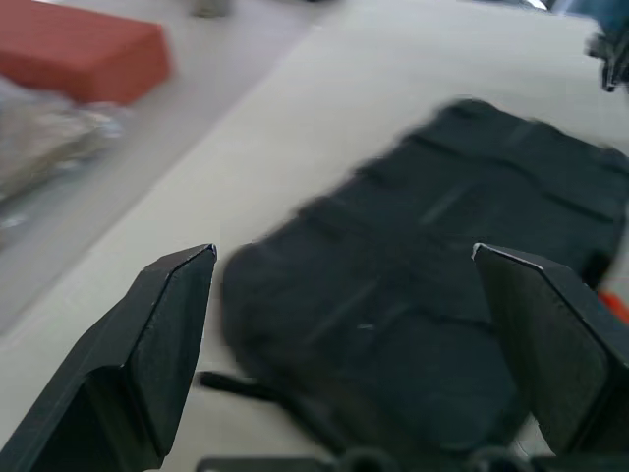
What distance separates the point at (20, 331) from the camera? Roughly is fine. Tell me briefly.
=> Maybe 202 millimeters.
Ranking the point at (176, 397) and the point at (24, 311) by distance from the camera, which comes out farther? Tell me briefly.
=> The point at (24, 311) is the farther one.
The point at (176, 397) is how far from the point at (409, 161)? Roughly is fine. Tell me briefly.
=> Somewhere around 253 millimeters.
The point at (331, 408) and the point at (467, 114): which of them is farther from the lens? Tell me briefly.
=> Probably the point at (467, 114).
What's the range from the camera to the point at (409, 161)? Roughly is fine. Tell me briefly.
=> Maybe 290 millimeters.
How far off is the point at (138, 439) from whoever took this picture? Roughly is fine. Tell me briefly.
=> The point at (138, 439) sits about 65 millimeters away.
